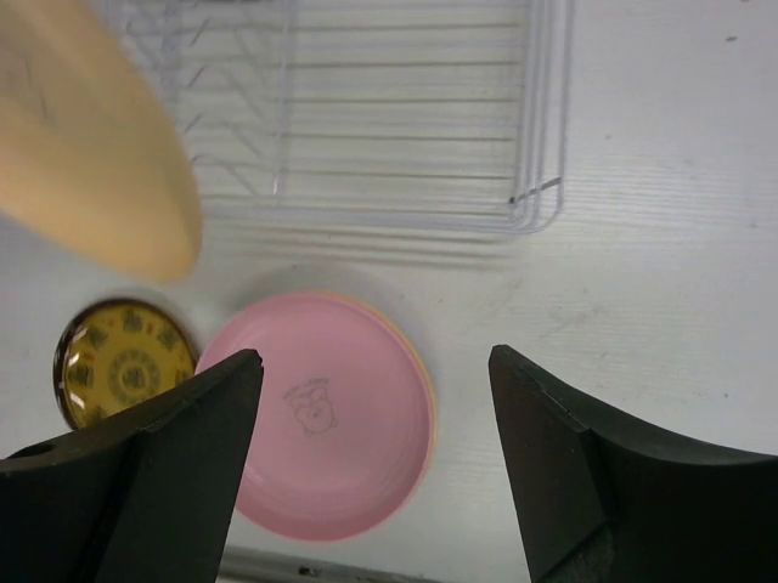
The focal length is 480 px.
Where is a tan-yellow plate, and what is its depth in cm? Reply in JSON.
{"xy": [123, 351], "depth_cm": 44.2}
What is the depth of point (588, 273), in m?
0.37
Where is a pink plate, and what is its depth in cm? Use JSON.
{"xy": [344, 431], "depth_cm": 38.0}
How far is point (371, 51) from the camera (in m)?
0.39
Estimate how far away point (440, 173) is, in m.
0.39
